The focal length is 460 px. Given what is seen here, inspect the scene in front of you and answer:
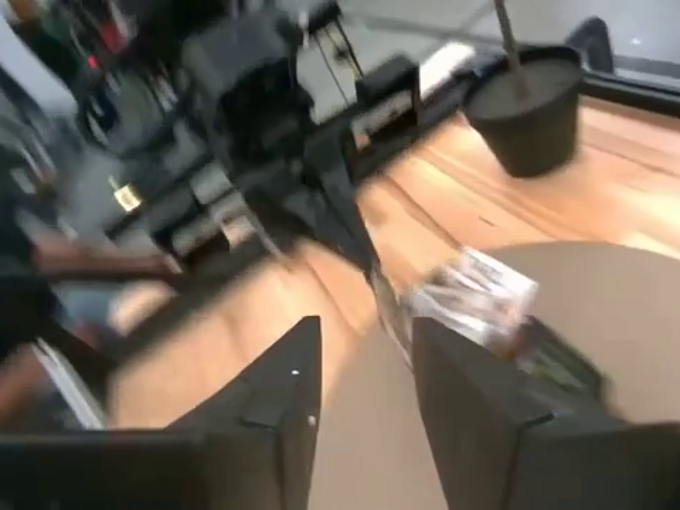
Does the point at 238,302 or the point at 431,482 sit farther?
the point at 238,302

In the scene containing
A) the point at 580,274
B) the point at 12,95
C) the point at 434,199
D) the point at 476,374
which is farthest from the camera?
the point at 12,95

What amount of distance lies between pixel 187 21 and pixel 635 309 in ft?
1.231

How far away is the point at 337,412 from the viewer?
1.413 feet

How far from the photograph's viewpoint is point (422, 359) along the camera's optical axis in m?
0.098

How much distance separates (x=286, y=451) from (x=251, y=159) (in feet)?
0.709

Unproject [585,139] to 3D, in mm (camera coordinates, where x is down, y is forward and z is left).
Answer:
(-126, 509, -269)

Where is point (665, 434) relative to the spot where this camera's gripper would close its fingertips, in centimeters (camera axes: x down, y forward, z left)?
(-0.4, -7.0, -2.0)

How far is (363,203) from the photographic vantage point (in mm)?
637

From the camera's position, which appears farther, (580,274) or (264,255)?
(264,255)

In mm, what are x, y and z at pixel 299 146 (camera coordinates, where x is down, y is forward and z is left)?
(-62, 263, 23)

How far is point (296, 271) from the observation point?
1.999 ft

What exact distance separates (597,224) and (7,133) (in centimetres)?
468.0

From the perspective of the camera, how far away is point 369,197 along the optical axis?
0.639 meters

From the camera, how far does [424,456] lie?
0.365 m

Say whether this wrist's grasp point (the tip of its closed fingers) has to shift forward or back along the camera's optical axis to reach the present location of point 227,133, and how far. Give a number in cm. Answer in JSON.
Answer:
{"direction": "forward", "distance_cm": 14.5}

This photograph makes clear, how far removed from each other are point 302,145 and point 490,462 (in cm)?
22.0

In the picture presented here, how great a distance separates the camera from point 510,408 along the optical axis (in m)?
0.065

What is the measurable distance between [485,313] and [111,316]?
0.675 meters

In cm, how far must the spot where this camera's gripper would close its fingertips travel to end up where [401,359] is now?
33.9

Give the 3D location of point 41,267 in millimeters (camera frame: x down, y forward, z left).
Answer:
(15, 557, 370)

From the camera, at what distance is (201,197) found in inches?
10.07

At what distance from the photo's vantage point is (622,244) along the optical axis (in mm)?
406

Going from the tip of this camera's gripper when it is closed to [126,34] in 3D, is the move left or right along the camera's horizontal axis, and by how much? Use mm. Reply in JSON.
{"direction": "left", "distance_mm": 132}

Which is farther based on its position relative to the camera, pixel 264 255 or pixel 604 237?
pixel 264 255

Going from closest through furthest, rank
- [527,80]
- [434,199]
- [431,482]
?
1. [431,482]
2. [527,80]
3. [434,199]

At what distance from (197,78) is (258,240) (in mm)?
457
